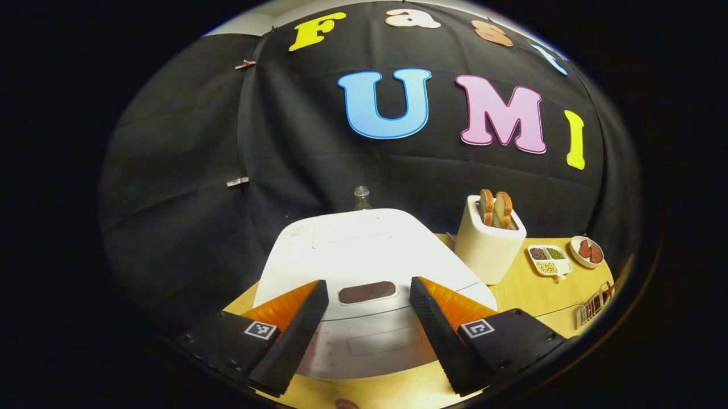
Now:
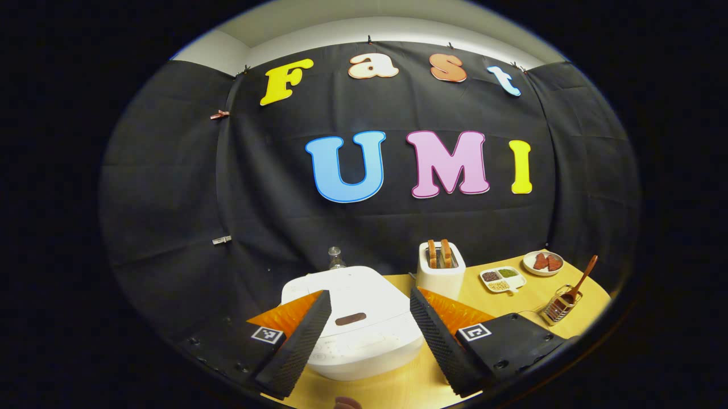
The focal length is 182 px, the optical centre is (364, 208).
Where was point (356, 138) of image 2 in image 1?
[397, 74]
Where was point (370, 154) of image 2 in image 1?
[413, 90]
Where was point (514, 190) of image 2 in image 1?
[569, 161]
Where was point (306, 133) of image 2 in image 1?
[339, 69]
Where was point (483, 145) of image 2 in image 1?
[539, 104]
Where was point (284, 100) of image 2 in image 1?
[315, 44]
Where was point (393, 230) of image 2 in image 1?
[435, 178]
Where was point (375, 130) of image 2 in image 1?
[419, 68]
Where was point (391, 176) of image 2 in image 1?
[436, 116]
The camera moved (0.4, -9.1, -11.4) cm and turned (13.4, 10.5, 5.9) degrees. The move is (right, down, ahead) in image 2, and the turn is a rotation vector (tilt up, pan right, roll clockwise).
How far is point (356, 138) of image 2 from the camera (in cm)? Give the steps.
In image 1: (397, 74)
Lens distortion: too large to triangulate
Depth by eye ≈ 68.5 cm
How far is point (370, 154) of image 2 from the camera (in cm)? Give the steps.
In image 1: (413, 90)
Lens distortion: too large to triangulate
Depth by eye ≈ 69.0 cm
